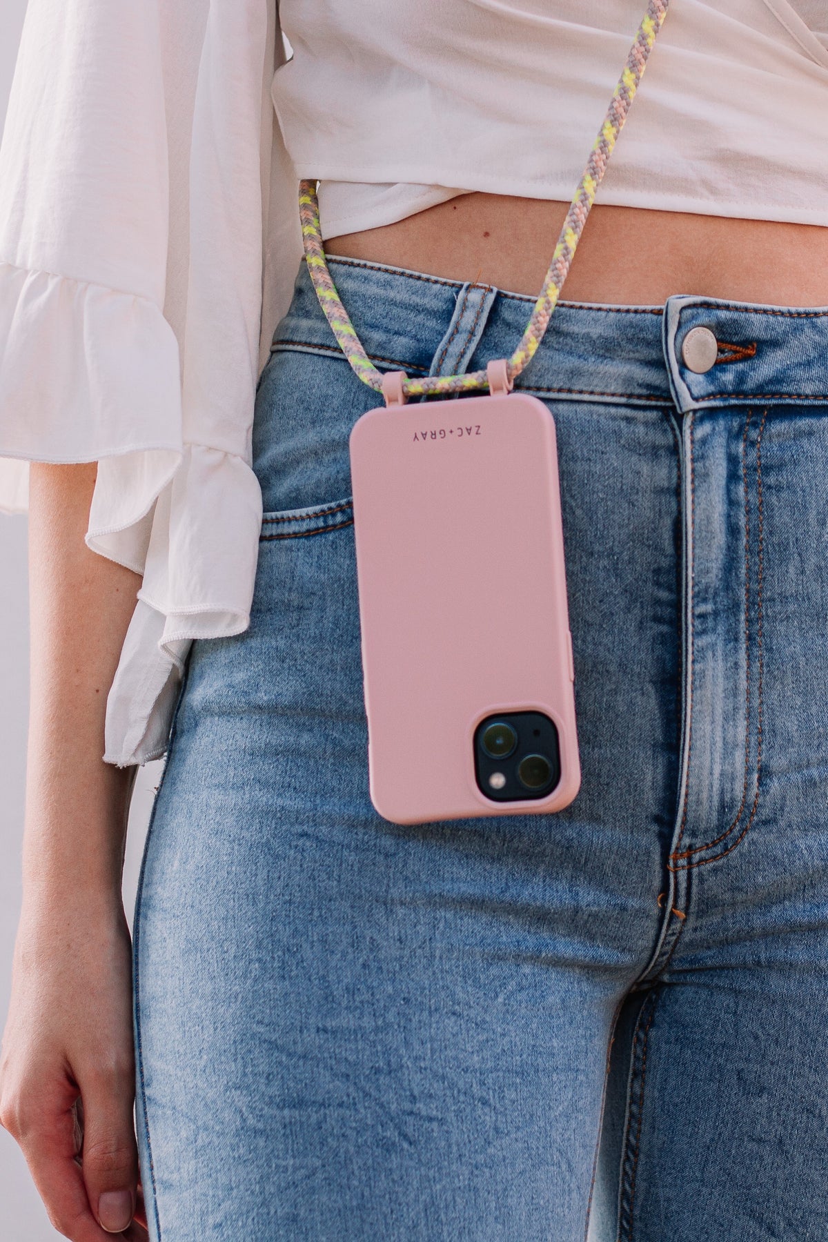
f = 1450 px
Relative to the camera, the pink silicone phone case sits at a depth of 52.8cm.
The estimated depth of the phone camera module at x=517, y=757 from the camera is 51.4cm.
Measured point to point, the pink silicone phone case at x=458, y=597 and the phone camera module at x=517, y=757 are 6.2cm apart.
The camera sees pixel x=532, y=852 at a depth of 52.3cm.
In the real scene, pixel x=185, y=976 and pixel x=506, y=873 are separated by 12.0cm, point to point.
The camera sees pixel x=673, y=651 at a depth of 53.4cm.
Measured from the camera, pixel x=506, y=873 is 52.2cm away.
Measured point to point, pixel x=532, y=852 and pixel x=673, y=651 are 9.0cm apart.
